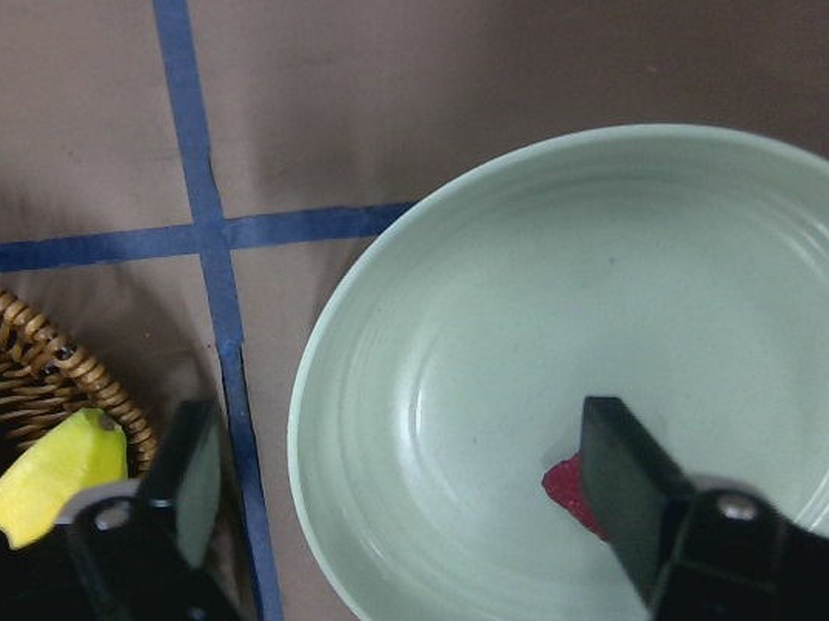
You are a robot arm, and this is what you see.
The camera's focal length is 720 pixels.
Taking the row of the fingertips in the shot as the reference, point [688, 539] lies below it.
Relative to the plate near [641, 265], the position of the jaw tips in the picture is lower.
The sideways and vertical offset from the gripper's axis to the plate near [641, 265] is 7.4 centimetres to the right and 2.2 centimetres up.
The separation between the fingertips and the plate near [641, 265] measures 9.9 centimetres.
